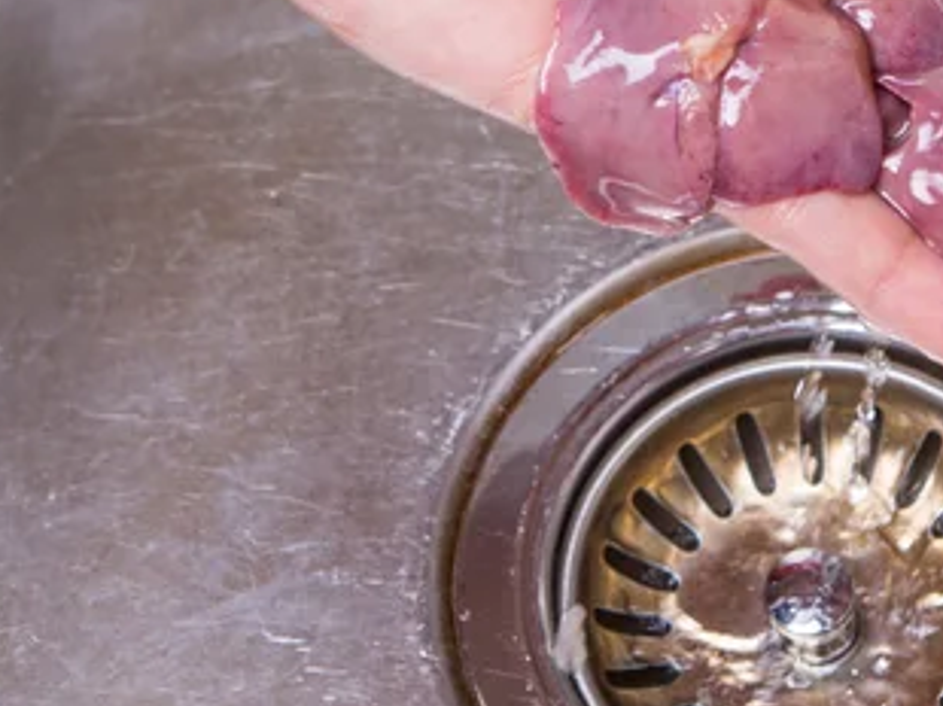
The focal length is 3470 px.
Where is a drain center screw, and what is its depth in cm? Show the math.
Location: (813, 607)
Edge pixels: (798, 552), (828, 661)
Span in the image = sqrt((828 - 798)**2 + (661 - 552)**2) = 113 px
Real span ~ 1.7 cm
Depth = focal length * real span / span in the image = 3470 * 1.7 / 113 = 52.2 cm
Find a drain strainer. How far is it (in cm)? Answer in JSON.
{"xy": [798, 591], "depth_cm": 52.0}
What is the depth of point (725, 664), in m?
0.52
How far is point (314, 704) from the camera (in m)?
0.52
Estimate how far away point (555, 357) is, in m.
0.55
